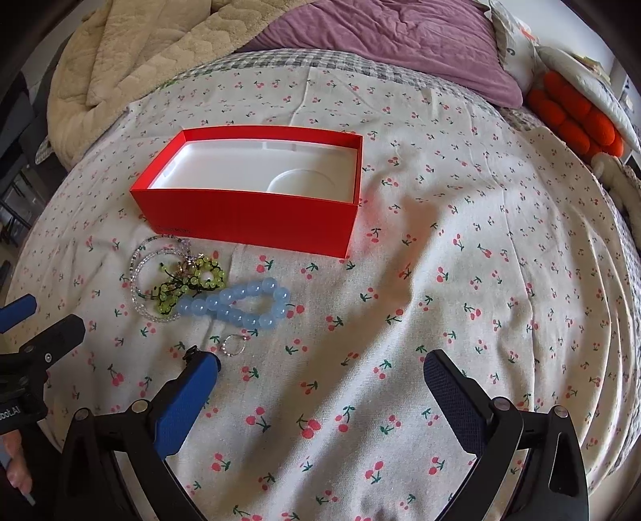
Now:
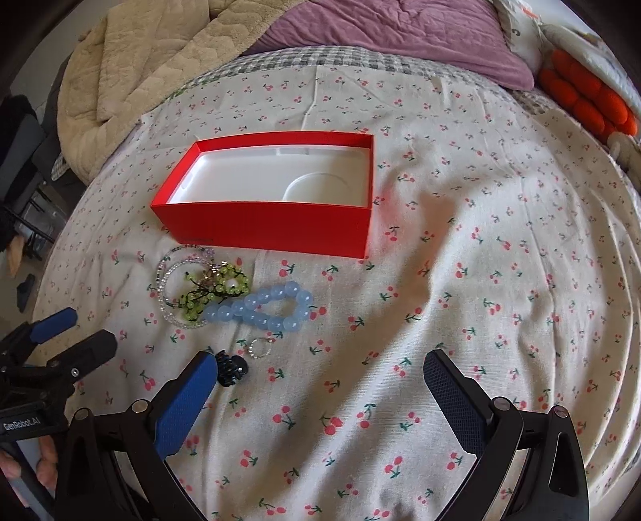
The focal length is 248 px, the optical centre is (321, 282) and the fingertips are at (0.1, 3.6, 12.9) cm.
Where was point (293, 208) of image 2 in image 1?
[279, 200]
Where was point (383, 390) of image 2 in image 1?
[362, 392]
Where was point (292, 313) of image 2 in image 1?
[268, 310]
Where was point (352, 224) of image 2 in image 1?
[337, 221]
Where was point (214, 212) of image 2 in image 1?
[195, 200]
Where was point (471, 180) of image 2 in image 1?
[455, 188]
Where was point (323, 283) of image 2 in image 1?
[301, 281]
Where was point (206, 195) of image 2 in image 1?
[189, 183]
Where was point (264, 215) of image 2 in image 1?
[247, 205]
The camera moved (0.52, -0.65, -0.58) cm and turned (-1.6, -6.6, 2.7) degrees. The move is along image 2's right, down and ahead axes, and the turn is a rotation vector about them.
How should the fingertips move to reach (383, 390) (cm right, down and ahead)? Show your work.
In image 1: (362, 392)
Lens distortion: too large to triangulate
Estimated depth ~ 14.7 cm
Right of the camera ~ 4.0 cm
Down from the camera ~ 7.0 cm
From the fingertips = (right, down, depth) - fingertips = (4.0, 7.0, 14.7) - (0.1, 3.6, 12.9) = (3.9, 3.4, 1.8) cm
Between the fingers? no
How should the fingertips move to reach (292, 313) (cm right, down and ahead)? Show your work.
In image 1: (268, 310)
Lens distortion: small
Corrected for the turn = (268, 310) rotated by (1.6, 6.6, -2.7) degrees = (299, 304)
Shift in y = 304 - 313 = -9 px, too small to triangulate
Estimated depth ~ 18.1 cm
Right of the camera = (x - centre x) * depth / focal length = (292 - 321) * 18.1 / 248 = -2.1 cm
Down from the camera = (y - centre y) * depth / focal length = (313 - 282) * 18.1 / 248 = 2.3 cm
From the fingertips = (right, down, depth) - fingertips = (-2.1, 2.3, 18.1) - (0.1, 3.6, 12.9) = (-2.2, -1.3, 5.2) cm
Between the fingers? no
